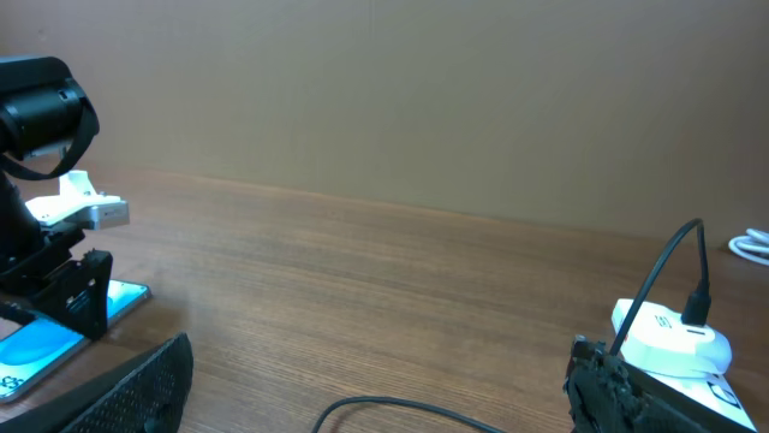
Question: Toward which side of the picture must the socket @ 673,337 be pushed to come into line with the gripper?
Answer: Left

Question: Which way along the image's horizontal axis does the phone @ 49,343 need to go to meet the socket @ 673,337? Reply with left or right.
Answer: Right

